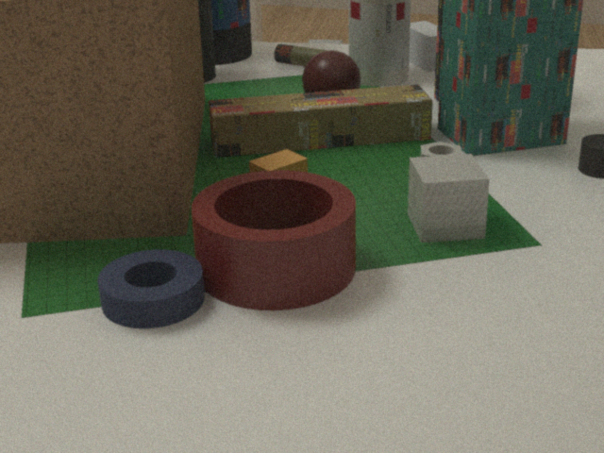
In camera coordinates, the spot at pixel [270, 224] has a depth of 0.622 metres.
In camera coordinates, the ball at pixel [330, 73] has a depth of 0.832 metres.
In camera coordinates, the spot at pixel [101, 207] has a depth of 0.627 metres.
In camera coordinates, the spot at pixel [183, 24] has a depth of 0.693 metres.
